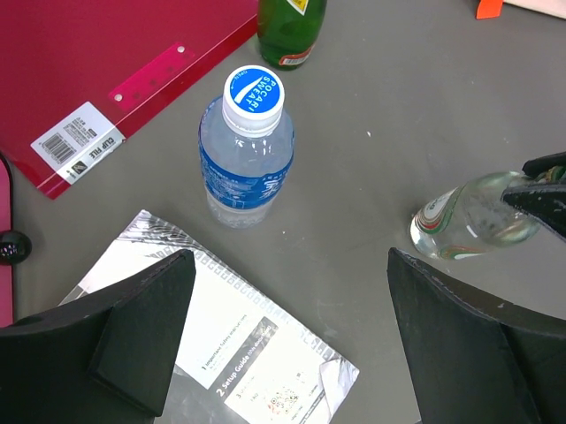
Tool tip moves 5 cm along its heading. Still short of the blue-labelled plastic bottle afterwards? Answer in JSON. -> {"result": true}
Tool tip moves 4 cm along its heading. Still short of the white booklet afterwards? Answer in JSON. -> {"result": false}
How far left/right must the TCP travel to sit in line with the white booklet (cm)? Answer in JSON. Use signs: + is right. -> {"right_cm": -5.4}
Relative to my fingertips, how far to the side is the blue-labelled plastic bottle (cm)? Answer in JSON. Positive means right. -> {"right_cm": -2.3}
